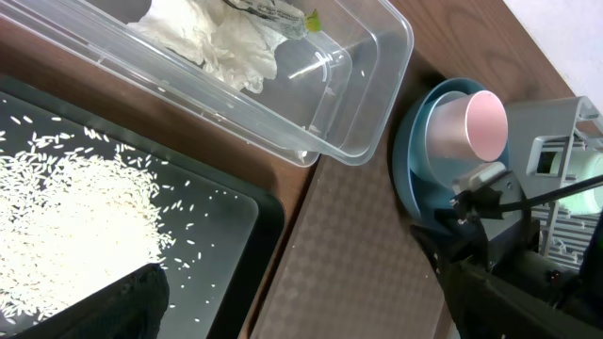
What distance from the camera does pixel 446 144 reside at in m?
0.333

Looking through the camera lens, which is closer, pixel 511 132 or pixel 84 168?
pixel 84 168

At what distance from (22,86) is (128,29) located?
0.369 ft

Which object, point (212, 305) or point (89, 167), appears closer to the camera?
point (89, 167)

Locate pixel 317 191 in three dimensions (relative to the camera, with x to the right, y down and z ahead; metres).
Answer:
(0.015, 0.023, 0.332)

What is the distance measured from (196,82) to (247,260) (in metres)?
0.170

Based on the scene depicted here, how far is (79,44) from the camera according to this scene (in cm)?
22.5

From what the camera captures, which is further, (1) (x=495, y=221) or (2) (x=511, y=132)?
(2) (x=511, y=132)

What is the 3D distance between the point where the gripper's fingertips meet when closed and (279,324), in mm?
255

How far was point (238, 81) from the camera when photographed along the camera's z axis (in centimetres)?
24.9

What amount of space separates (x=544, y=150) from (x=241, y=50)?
444 millimetres

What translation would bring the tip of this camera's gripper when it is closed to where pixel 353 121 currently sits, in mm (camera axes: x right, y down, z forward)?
(44, -75, 168)

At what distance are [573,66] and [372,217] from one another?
21.07 inches

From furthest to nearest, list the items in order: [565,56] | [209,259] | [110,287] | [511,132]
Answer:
[565,56] → [511,132] → [209,259] → [110,287]

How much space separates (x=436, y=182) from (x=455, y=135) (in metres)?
0.060

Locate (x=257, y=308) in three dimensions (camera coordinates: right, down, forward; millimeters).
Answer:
(-46, 138, 305)

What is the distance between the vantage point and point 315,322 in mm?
337

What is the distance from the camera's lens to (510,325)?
68 mm

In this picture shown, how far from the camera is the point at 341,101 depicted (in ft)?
1.036

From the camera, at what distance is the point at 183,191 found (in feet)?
0.871

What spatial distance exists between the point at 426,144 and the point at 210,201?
0.793 ft

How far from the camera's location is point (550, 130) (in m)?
0.436

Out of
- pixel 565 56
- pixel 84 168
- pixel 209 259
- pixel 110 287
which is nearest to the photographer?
pixel 110 287

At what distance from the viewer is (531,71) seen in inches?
21.40

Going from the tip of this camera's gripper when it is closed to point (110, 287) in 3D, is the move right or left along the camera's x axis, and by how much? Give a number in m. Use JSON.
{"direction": "left", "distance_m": 0.046}

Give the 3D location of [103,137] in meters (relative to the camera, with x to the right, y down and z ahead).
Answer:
(-0.155, -0.025, 0.235)

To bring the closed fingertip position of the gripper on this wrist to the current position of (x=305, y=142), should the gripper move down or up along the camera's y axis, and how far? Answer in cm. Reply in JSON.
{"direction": "up", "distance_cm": 5.4}
